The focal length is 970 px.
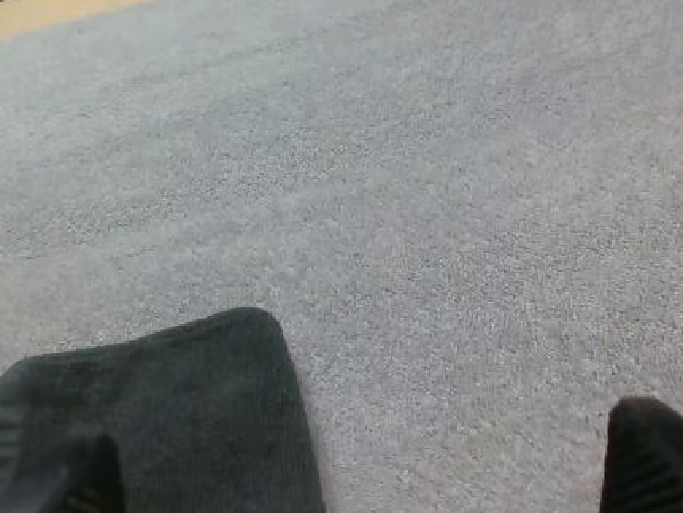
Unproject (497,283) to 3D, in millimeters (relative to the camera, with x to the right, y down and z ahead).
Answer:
(67, 12, 418)

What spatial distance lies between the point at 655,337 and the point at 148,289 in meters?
0.220

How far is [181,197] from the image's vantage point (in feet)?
1.596

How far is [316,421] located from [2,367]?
5.71 inches

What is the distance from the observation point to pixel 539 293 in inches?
16.18

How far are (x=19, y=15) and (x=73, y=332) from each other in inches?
11.90

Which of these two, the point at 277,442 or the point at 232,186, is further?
the point at 232,186

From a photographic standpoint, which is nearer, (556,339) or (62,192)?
(556,339)

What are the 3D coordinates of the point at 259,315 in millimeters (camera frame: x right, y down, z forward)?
(-34, 24, 402)

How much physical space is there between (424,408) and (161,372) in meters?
0.104

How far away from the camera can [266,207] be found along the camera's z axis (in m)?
0.473

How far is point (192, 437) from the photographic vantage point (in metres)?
0.363

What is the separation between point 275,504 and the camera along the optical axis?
0.341m

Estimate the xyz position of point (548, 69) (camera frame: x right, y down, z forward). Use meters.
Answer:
(0.110, -0.100, 0.518)

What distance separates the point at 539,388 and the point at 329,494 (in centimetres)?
9.1

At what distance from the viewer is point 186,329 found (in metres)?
0.399

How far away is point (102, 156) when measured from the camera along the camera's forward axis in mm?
520

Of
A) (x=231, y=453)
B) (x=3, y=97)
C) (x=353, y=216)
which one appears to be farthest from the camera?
(x=3, y=97)

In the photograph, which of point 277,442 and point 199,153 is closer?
point 277,442

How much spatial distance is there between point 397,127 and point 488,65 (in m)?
0.068

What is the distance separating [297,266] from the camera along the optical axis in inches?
17.37

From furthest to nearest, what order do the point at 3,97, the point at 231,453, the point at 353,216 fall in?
1. the point at 3,97
2. the point at 353,216
3. the point at 231,453

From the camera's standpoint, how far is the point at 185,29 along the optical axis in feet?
1.966
